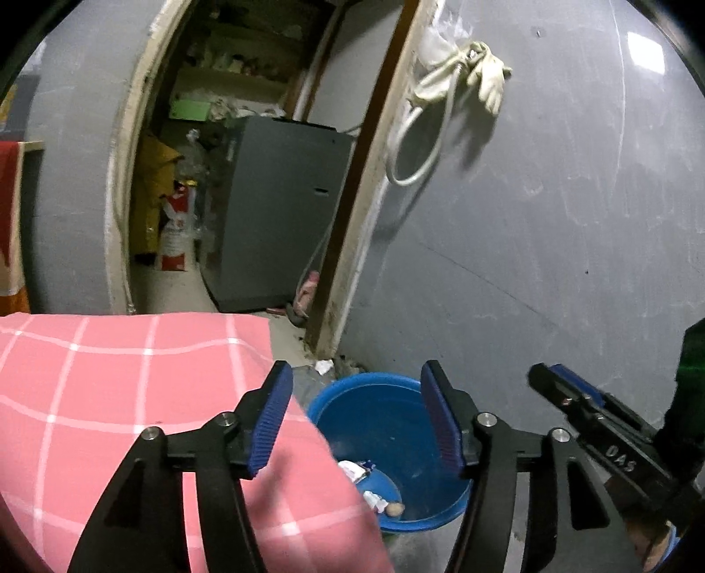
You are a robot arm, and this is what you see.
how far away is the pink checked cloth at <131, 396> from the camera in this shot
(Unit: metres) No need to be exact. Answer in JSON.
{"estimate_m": 0.18}

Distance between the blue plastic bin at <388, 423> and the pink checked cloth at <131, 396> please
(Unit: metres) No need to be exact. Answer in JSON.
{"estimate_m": 0.43}

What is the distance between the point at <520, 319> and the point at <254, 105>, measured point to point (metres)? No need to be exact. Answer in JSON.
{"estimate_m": 1.93}

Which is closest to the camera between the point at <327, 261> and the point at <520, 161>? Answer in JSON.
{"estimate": "point at <520, 161>"}

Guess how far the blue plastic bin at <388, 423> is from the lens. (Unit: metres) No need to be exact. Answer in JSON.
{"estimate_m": 0.47}

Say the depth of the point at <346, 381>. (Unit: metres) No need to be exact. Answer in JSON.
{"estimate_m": 0.40}

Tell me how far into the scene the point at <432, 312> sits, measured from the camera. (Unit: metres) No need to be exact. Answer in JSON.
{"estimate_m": 0.78}

